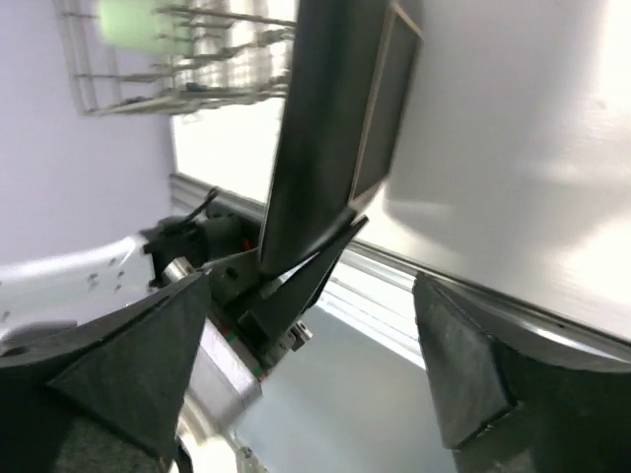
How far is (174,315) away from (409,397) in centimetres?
33.7

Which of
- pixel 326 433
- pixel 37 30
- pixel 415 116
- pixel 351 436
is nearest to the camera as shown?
pixel 415 116

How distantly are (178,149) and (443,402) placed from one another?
72.7 centimetres

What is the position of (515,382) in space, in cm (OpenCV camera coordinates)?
(3.5, 2.7, 7.0)

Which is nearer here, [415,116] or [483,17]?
[483,17]

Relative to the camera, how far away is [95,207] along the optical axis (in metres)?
0.725

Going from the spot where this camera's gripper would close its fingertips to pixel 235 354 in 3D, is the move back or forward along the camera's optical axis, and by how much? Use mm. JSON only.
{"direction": "forward", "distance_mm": 37}

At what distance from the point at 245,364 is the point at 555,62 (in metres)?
0.250

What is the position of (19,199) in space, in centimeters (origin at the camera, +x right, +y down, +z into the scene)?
(-51.1, -5.9, 64.4)

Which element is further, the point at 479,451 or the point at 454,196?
the point at 454,196

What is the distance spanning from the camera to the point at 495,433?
7.8 cm

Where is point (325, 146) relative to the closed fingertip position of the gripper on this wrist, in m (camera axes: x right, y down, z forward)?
(0.007, -0.063, 0.048)

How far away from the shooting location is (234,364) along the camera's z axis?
0.183m

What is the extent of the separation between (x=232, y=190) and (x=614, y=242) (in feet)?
1.617

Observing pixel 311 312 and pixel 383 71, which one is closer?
pixel 383 71

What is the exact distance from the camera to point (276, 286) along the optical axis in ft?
0.744

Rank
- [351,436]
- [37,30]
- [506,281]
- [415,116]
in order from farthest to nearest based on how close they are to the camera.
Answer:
[37,30] > [351,436] > [415,116] > [506,281]

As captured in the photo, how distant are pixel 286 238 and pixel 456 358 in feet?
0.437

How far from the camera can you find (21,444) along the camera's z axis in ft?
0.203

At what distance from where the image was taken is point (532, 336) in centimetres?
8.6

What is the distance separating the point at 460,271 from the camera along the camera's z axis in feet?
1.040

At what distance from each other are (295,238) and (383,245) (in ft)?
0.577

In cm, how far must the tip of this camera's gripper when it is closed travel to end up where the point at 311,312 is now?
35.9

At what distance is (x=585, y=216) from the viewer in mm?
239

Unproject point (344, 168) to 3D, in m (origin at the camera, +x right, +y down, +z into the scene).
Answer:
(0.012, -0.036, 0.213)

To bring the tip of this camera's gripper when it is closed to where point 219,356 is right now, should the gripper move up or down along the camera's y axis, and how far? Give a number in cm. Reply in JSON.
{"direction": "down", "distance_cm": 3.9}

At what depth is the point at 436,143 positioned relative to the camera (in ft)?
1.003
